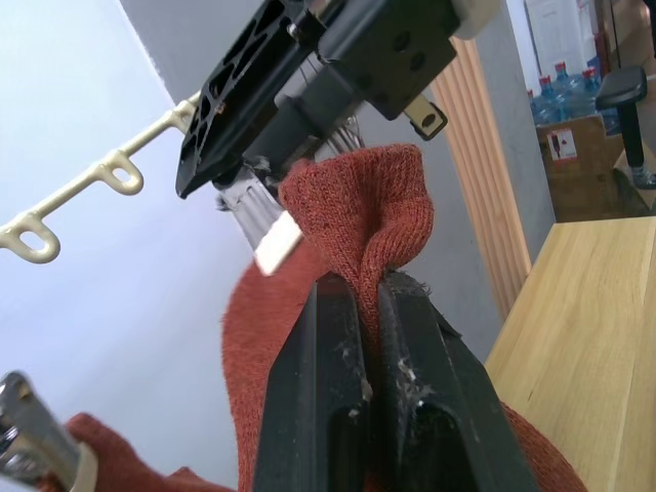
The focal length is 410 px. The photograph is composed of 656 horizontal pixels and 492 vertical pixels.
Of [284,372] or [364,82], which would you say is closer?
[284,372]

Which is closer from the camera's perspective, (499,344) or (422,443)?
(422,443)

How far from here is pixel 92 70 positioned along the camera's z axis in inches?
29.71

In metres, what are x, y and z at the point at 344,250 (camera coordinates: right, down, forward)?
(0.005, 0.001, 0.090)

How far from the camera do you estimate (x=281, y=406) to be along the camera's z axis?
61mm

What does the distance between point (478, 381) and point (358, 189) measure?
48 mm

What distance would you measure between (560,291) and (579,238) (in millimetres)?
93

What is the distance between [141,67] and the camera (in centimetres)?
81.5

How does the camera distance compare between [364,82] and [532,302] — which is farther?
[532,302]

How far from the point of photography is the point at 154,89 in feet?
2.74

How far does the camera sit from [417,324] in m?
0.07

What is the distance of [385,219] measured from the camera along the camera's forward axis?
9.5 cm

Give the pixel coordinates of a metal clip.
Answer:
(246, 195)

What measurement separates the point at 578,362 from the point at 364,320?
306 millimetres

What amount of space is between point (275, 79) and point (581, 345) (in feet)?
1.07

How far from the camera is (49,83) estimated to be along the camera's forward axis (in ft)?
2.33

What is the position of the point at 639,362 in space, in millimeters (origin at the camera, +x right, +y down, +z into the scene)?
(226, 85, 285)

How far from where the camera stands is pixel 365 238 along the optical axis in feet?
0.30
